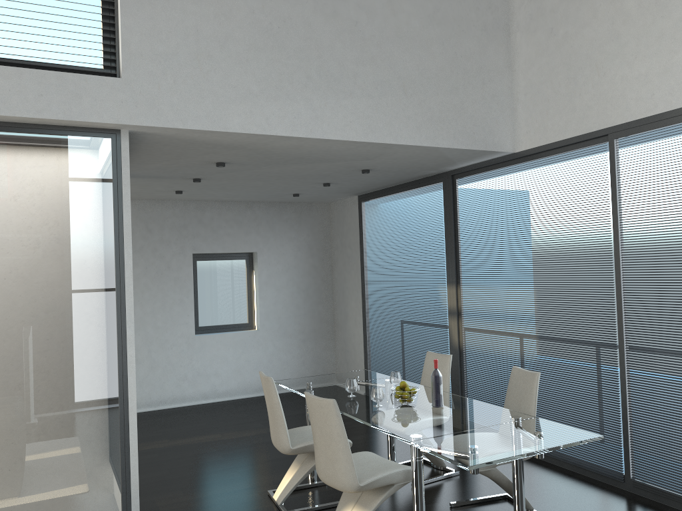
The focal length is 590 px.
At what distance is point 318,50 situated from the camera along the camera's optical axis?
4.46 metres

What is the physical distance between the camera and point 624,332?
4347 millimetres

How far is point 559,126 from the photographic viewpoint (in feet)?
15.9

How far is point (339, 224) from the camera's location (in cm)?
850

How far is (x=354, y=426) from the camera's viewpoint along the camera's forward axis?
6.43 metres

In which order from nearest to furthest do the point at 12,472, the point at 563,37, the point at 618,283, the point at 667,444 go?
the point at 12,472 < the point at 667,444 < the point at 618,283 < the point at 563,37

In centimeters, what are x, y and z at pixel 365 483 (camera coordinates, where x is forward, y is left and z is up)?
(343, -14, -132)

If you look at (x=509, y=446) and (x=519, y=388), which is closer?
(x=509, y=446)

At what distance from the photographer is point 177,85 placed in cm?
398

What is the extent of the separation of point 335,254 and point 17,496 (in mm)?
5585

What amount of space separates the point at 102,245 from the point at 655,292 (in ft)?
12.4

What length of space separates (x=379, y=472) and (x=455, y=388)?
9.18 feet

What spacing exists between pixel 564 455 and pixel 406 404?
1697 mm

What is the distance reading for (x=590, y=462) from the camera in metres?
4.65

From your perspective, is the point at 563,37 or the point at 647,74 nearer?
the point at 647,74

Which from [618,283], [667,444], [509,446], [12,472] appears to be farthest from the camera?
[618,283]

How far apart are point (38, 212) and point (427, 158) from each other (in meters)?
3.24

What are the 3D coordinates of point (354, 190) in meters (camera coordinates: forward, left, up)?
(7.47, -0.17, 0.82)

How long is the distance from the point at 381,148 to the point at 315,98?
2.50ft

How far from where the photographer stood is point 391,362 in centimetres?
730

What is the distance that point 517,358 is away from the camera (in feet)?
17.5

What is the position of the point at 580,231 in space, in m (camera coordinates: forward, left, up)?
(4.71, -1.91, 0.19)
